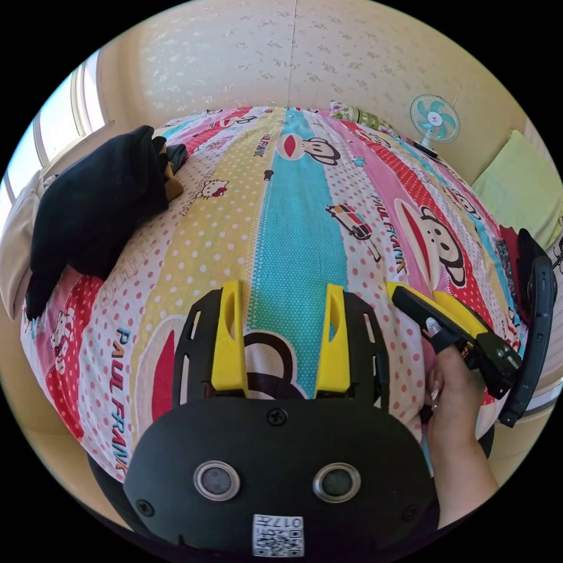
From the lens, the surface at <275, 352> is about 123 millimetres away.
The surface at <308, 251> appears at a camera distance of 174 millimetres.
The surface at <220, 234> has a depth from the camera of 178 millimetres.
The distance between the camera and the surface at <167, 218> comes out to 192 millimetres.
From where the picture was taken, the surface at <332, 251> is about 178 millimetres away.
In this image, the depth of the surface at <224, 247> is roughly 169 millimetres.
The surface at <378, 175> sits 302 millimetres from the camera.
